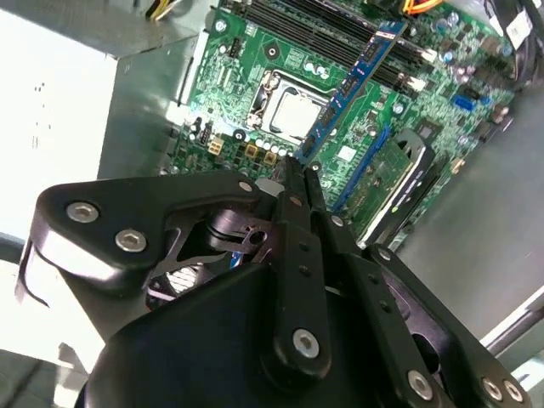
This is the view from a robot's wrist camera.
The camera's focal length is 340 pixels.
(1) In this picture, how far from the camera is the ram at [352, 85] (mm)? Roughly is fine. Digits only.
Solution: 170
(2) In this picture, how far from the camera is the surface at [150, 264] (mm)? Roughly is fine. Digits only.
Solution: 72
(3) For this image, determine the depth of the socket at [293, 111]. In mm, please. Roughly is fine. Digits only.
Solution: 280
(4) Is the surface at [80, 47] nearer than 57 mm to the camera or not? Yes or no?
Solution: No
(5) Find the distance between the surface at [302, 188] and the camera. In mm, please. Roughly is fine. Digits only.
Solution: 148
(6) Not the pixel distance, the real one: how far is the socket at [293, 111] from the ram at [352, 85] (mm)? Roughly is fine. Digits only.
Solution: 113
